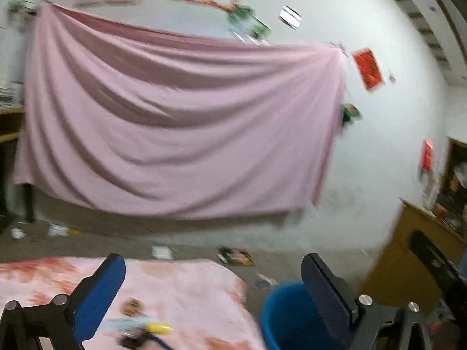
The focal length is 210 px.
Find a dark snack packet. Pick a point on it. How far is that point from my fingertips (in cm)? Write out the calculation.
Where the fingertips would meet: pixel (211, 249), depth ≈ 13.1 cm
Dark snack packet: pixel (236, 256), depth ≈ 127.3 cm
Ahead = object depth − fingertip depth = 127.3 − 13.1 = 114.2 cm
Right of the fingertips ≈ 15.7 cm
Down from the fingertips ≈ 34.8 cm
Straight-line distance = √(ahead² + right² + down²) = √(114.2² + 15.7² + 34.8²) = 120.4 cm
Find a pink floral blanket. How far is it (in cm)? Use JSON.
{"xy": [183, 292], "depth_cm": 30.4}
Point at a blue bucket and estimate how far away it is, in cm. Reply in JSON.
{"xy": [292, 325], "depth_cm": 44.6}
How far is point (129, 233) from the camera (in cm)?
115.6
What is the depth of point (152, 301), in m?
0.28
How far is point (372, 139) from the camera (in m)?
1.23
